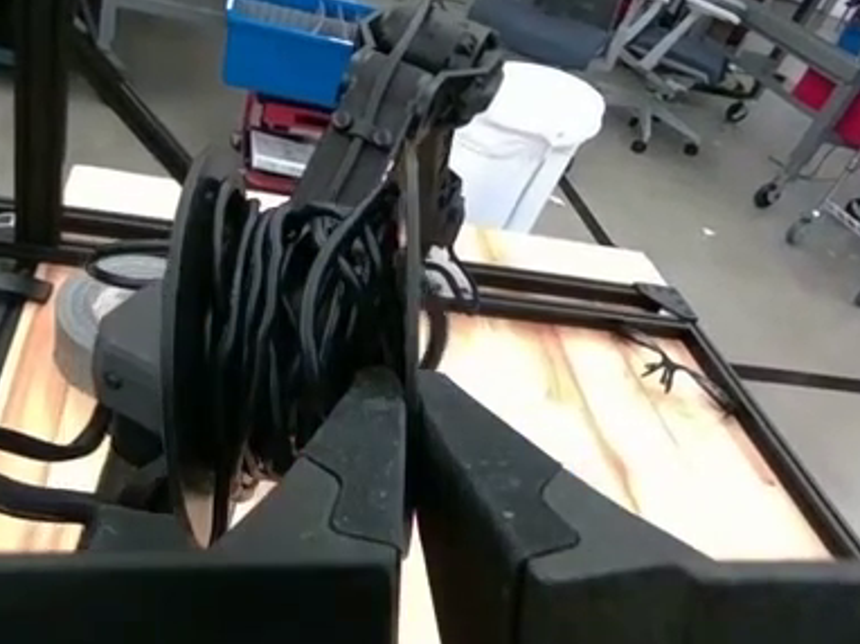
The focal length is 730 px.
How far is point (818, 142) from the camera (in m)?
3.239
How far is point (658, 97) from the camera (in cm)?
382.4
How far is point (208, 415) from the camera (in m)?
0.121
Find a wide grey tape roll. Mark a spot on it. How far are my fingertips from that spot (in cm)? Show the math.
Where the fingertips would meet: at (409, 398), depth ~ 10.9 cm
Wide grey tape roll: at (93, 293), depth ~ 61.2 cm
Forward = object depth - fingertip depth = 61.2 - 10.9 = 50.3 cm
Right of the fingertips ~ -21.7 cm
Down from the fingertips ~ -0.2 cm
Straight-line distance = sqrt(forward**2 + right**2 + down**2) = sqrt(50.3**2 + (-21.7)**2 + (-0.2)**2) = 54.8 cm
